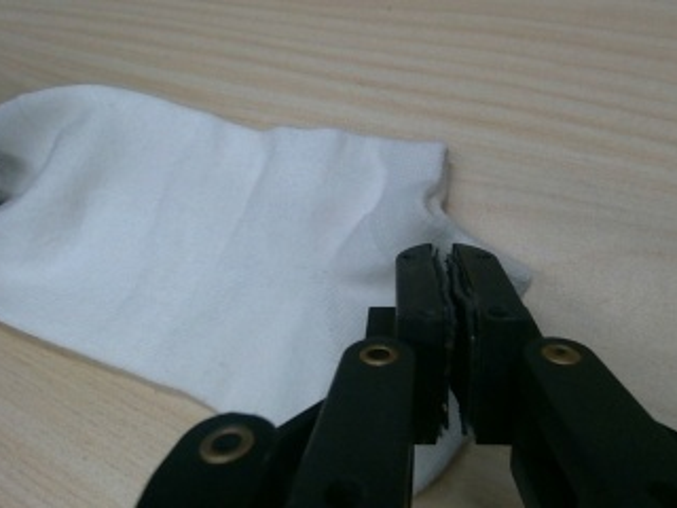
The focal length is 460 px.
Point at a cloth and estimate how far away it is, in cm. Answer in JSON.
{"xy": [185, 248], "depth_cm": 12.3}
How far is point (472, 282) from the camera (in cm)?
8.4
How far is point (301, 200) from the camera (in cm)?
12.2
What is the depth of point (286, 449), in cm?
6.0
